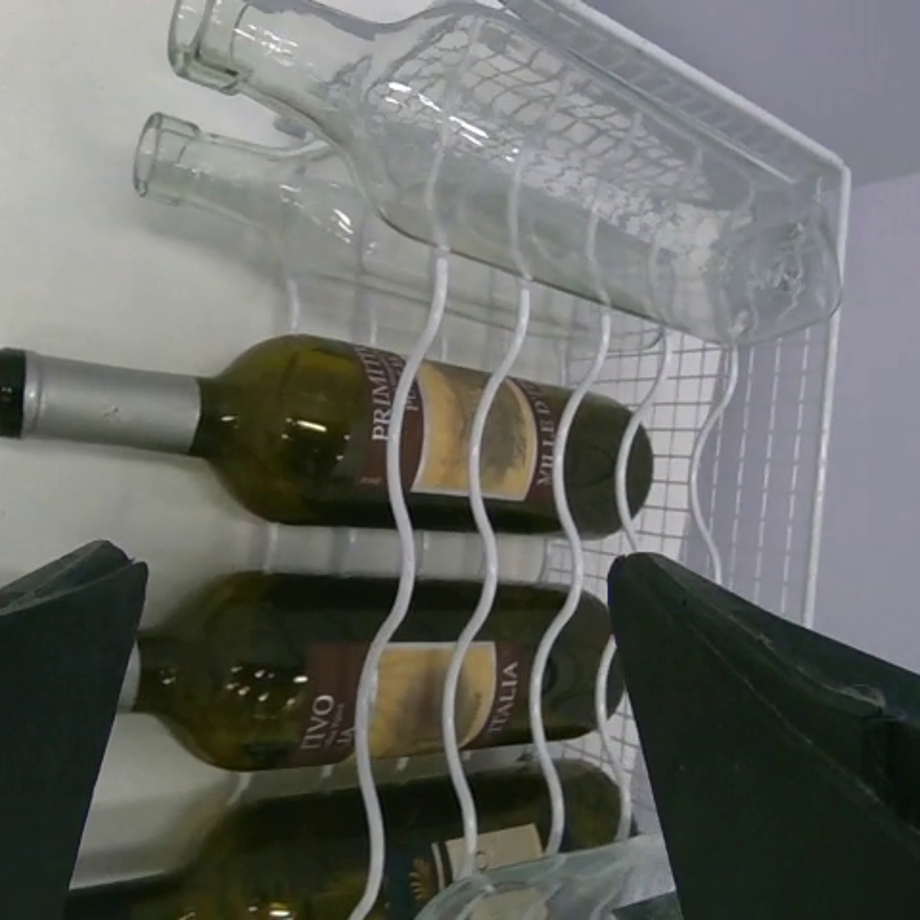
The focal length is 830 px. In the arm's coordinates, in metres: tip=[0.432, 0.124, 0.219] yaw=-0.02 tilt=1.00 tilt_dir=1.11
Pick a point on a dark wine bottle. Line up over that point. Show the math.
Dark wine bottle: pixel (276, 867)
Where the gripper would land: (82, 499)
Offset right in the image ~ 0.056 m
Offset up in the image ~ -0.135 m
Image right, in the arm's axes = (cos(yaw), sin(yaw)) = (cos(-0.02), sin(-0.02)) = (1.000, -0.020)
Image up, in the arm's axes = (-sin(yaw), cos(yaw)) = (0.020, 1.000)
Move = offset right * image right + offset up * image up = 0.056 * (1.000, -0.020) + (-0.135) * (0.020, 1.000) = (0.053, -0.136) m
Target = tip + move = (0.432, 0.124) + (0.053, -0.136) = (0.485, -0.012) m
Length of the move = sqrt(0.053**2 + (-0.136)**2) = 0.146 m
Lined up before moving (within 0.02 m)? 0.146 >= 0.02, so no
